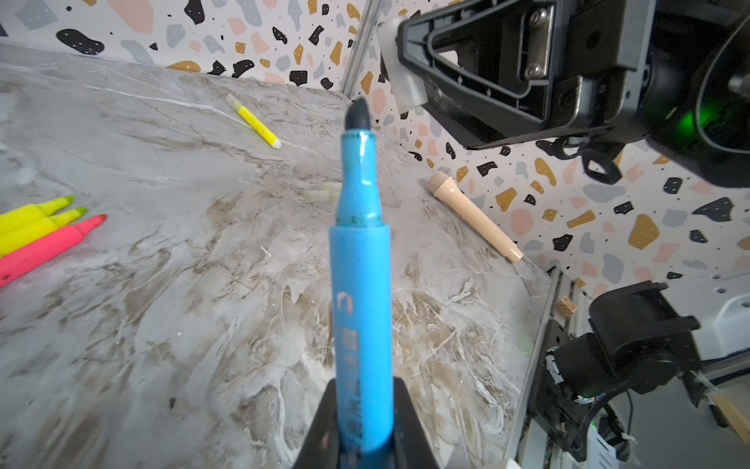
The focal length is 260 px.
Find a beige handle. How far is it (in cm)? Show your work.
Location: (449, 192)
Endpoints: (441, 184), (517, 261)
Size in pixels = √((517 - 441)² + (261 - 184)²) = 108 px
Physical size ≈ 20.6 cm
Depth = focal length × physical size / size in pixels = 260 × 20.6 / 108 = 49.6 cm
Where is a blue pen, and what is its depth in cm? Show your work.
Location: (360, 233)
Endpoints: (332, 283), (390, 282)
Size in pixels = √((390 - 332)² + (283 - 282)²) = 58 px
Physical size ≈ 1.3 cm
Depth = focal length × physical size / size in pixels = 260 × 1.3 / 58 = 5.8 cm
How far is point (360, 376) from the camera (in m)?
0.06
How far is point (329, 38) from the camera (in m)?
0.68
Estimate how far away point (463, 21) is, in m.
0.12
